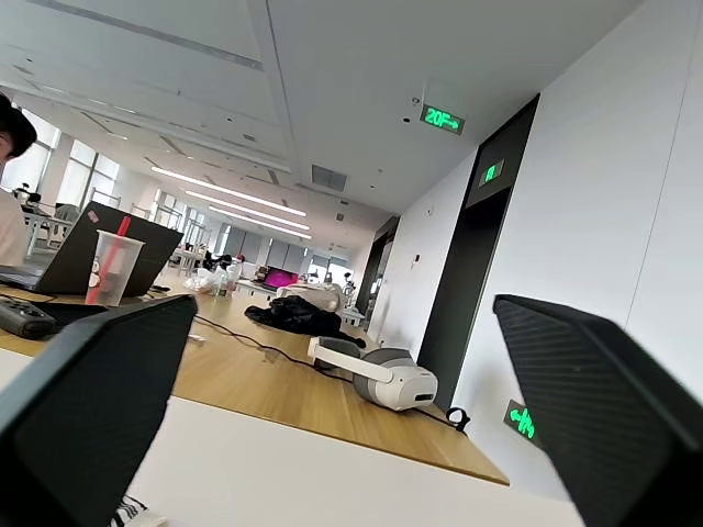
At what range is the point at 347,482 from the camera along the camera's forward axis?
34.8cm

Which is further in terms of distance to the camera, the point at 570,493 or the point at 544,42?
the point at 544,42

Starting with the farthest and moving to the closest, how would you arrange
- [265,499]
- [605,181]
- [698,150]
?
[605,181] → [698,150] → [265,499]

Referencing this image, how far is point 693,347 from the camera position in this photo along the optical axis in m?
0.935

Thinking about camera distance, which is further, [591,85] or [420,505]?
[591,85]

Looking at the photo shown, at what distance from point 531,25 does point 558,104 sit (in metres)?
0.459

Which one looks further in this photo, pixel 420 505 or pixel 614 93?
pixel 614 93

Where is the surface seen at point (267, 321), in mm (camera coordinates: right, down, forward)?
(-292, 133, 1197)

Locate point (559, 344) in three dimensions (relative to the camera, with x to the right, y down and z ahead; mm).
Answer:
(44, 12, 69)

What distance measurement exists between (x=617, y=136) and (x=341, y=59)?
70.94 inches

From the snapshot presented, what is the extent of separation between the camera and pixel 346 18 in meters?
2.028

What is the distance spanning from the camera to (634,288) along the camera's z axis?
46.45 inches

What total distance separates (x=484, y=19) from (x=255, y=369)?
219.2 cm

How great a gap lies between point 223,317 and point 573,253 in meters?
1.501

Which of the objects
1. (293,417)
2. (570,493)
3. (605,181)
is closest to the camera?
(570,493)

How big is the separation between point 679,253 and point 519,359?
141.1 cm

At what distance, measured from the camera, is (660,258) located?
1.114m

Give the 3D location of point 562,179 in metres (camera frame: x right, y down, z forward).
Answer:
(1.113, -0.544, 1.735)

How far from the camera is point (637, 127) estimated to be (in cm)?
135.7

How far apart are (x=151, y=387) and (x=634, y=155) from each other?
5.992 ft

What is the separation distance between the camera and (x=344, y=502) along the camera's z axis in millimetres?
316

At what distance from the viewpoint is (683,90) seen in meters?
1.186

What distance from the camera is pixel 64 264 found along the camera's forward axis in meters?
0.711
